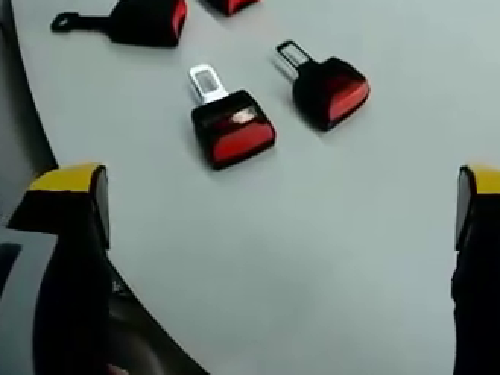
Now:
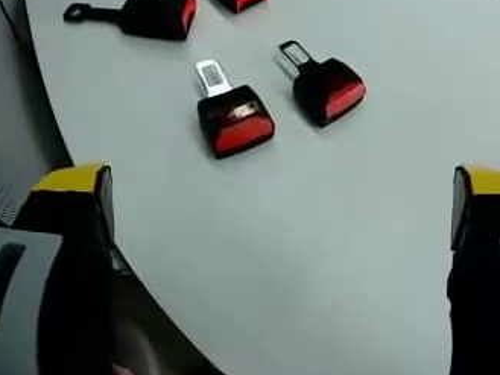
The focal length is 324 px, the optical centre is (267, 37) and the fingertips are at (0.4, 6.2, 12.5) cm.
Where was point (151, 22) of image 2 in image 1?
[140, 28]
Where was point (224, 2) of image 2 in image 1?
[215, 4]
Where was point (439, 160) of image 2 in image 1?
[446, 158]
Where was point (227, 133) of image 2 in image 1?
[225, 142]
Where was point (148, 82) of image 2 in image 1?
[139, 91]
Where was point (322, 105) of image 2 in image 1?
[325, 107]
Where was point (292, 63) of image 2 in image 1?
[290, 64]
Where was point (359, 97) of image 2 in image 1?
[363, 98]
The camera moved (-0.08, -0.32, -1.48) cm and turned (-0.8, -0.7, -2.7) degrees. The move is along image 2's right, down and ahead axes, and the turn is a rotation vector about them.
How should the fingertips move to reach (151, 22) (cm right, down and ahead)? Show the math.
Match in image 1: (140, 28)
Lens distortion: small
Without the rotation = (140, 28) rotated by (0.8, 0.7, 2.7) degrees = (145, 18)
Parallax in x = 145 - 151 = -6 px, too small to triangulate
Depth ≈ 31.2 cm
Right of the camera ≈ -11.8 cm
Down from the camera ≈ -1.6 cm
Offset = (right, down, depth) - fingertips = (-11.8, -1.6, 31.2) - (0.4, 6.2, 12.5) = (-12.2, -7.8, 18.7) cm
If I closed now, would that point be between the fingertips? no
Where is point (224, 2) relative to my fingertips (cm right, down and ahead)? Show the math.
Match in image 1: (215, 4)
Lens distortion: small
Without the rotation = (215, 4) rotated by (0.8, 0.7, 2.7) degrees = (221, -3)
Parallax in y = -3 - 2 = -5 px, too small to triangulate
Depth ≈ 36.5 cm
Right of the camera ≈ -5.0 cm
Down from the camera ≈ -4.0 cm
Offset = (right, down, depth) - fingertips = (-5.0, -4.0, 36.5) - (0.4, 6.2, 12.5) = (-5.4, -10.2, 24.0) cm
If I closed now, would that point be between the fingertips? no
